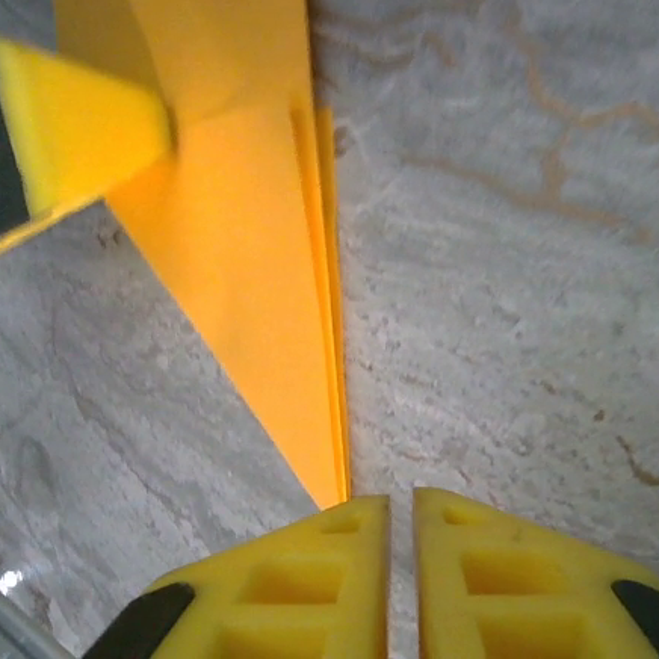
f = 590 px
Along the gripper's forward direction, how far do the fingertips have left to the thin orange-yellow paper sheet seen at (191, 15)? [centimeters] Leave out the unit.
8.2
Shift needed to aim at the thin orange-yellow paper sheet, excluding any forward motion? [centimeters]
left by 4.9, up by 7.3
